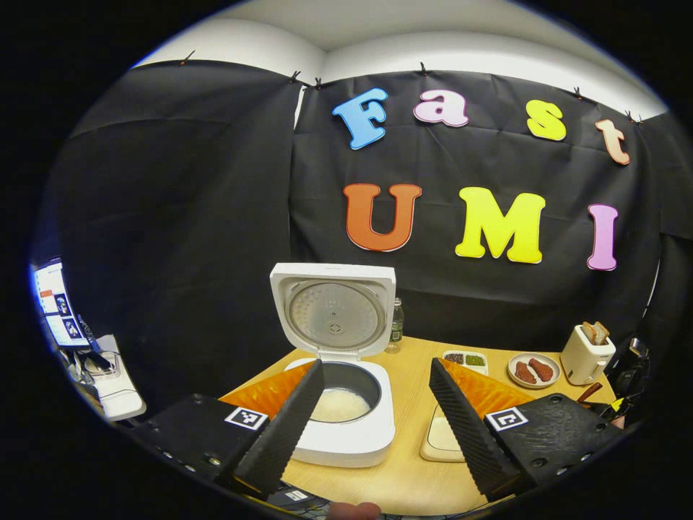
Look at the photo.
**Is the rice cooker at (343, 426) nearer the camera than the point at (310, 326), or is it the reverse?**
rice cooker at (343, 426)

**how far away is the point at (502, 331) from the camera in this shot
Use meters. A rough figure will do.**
0.69

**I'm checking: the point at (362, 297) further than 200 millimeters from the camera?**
Yes

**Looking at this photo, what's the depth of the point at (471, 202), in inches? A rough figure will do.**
27

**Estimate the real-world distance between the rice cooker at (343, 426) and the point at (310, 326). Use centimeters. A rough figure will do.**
23

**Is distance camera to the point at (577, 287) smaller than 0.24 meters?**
No

